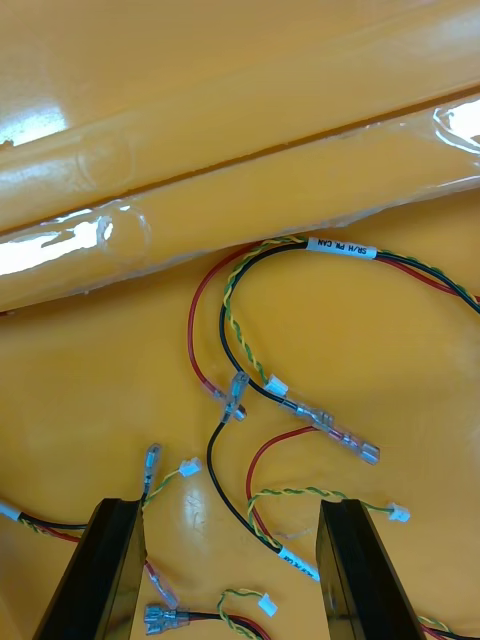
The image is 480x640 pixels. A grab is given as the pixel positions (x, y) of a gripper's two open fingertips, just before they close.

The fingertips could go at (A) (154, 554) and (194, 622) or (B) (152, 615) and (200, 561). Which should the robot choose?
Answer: B

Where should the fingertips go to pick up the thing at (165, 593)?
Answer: [[144, 615], [197, 554]]

